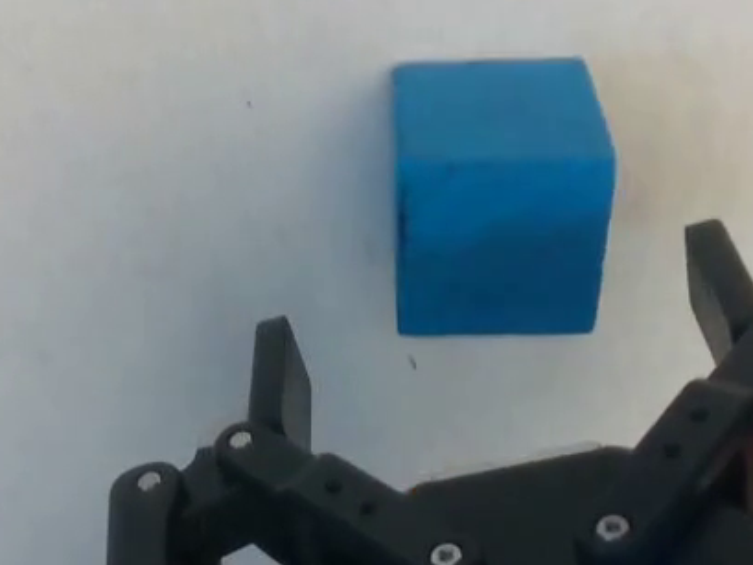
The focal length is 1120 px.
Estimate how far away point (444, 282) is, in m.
0.255
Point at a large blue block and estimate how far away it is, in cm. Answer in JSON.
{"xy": [505, 149], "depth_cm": 23.7}
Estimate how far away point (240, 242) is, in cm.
32.3
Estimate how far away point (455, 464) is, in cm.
37.6
